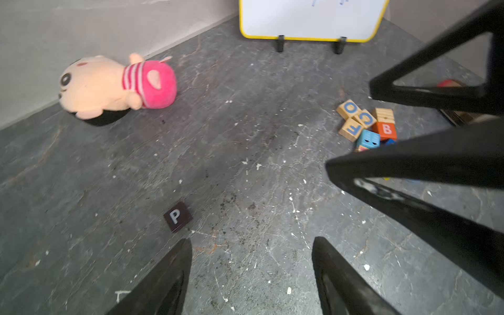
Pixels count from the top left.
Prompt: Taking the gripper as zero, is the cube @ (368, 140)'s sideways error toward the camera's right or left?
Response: right

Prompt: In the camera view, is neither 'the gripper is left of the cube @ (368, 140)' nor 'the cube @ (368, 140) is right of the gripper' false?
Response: yes

